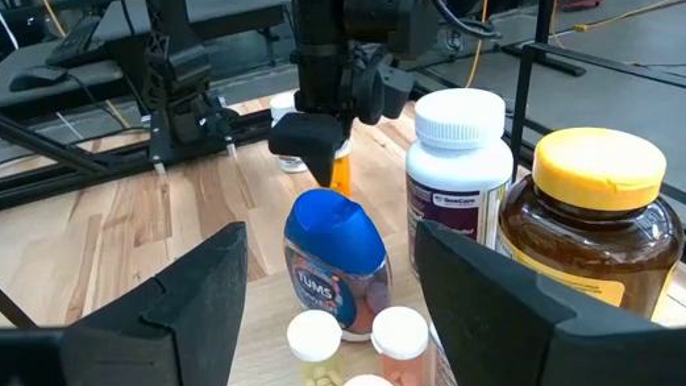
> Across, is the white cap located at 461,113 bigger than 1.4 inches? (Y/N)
Y
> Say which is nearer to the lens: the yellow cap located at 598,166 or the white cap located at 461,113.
Pretty sure it's the yellow cap.
